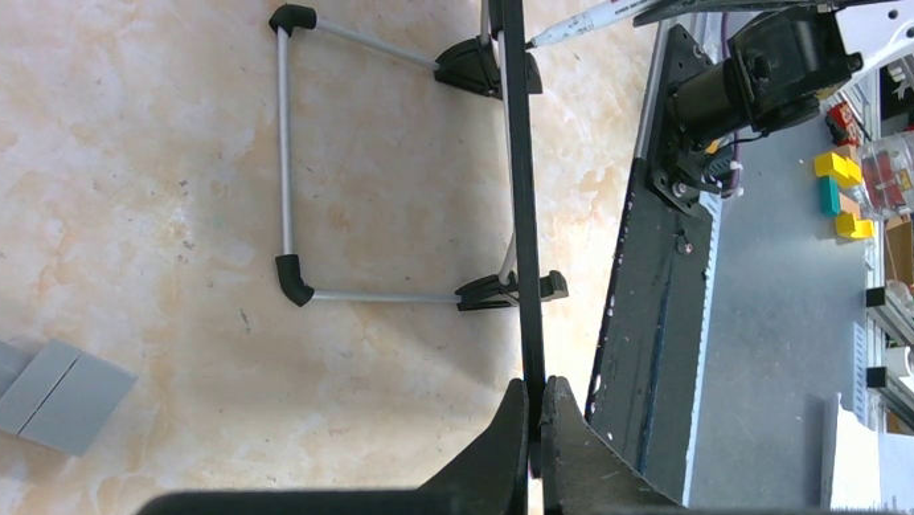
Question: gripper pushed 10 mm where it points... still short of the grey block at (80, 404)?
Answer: yep

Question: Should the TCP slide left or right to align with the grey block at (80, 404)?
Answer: left

